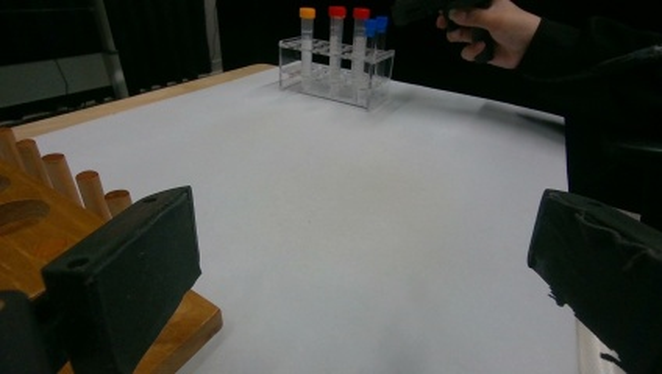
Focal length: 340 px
distance the surface at (19, 231) to the surface at (506, 111)	57.3 cm
the surface at (75, 33) or the surface at (530, 335) nearer camera	the surface at (530, 335)
shallower of the surface at (555, 197) and the surface at (19, 231)	the surface at (555, 197)
the surface at (445, 352) depth from viewpoint	18.1 cm
the surface at (363, 155) range from camera	37.0 cm
the surface at (506, 111) z-depth	52.4 cm
range the surface at (445, 352) to the surface at (530, 335)	5.4 cm
